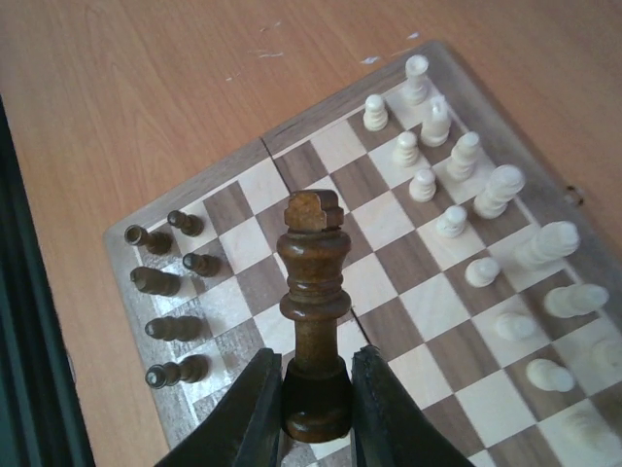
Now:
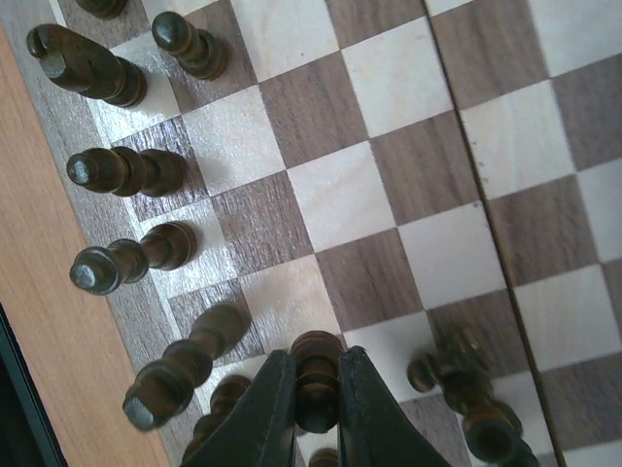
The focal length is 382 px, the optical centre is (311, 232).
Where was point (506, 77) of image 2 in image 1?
[353, 254]
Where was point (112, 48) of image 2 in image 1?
[163, 268]
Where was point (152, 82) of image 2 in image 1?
[182, 281]
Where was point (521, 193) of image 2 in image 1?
[373, 310]
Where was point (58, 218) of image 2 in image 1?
[128, 367]
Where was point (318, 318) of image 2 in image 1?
hidden
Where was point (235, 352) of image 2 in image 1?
hidden
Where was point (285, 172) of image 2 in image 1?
[252, 318]
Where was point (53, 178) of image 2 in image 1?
[128, 342]
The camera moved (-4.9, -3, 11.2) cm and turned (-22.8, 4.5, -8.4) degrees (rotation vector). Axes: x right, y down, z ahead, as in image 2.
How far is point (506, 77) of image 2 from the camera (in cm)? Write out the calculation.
Same point in image 1: (353, 254)
Lens distortion: small
With the camera's turn undone = (353, 254) rotated by (22.8, -4.5, 8.4) degrees = (332, 102)
Shift in x = 332 - 506 = -174 px
Pixels from centre = 332 - 311 = 21 px
Depth = (focal length * move right - pixels from centre * move ahead) / shift = (382 * (-4.9) - 21 * 11.2) / (-174) = (-1871.8 - 235.2) / (-174) = -2107 / (-174) = 12.1 cm
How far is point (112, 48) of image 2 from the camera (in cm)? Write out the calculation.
Same point in image 1: (163, 268)
Lens distortion: small
With the camera's turn undone = (163, 268) rotated by (22.8, -4.5, 8.4) degrees = (125, 84)
Shift in y = 84 - 48 = 36 px
Pixels from centre = 84 - 232 = -148 px
Depth = (focal length * move down - pixels from centre * move ahead) / shift = (382 * (-3) - (-148) * 11.2) / 36 = (-1146 - (-1657.6)) / 36 = 511.6 / 36 = 14.2 cm
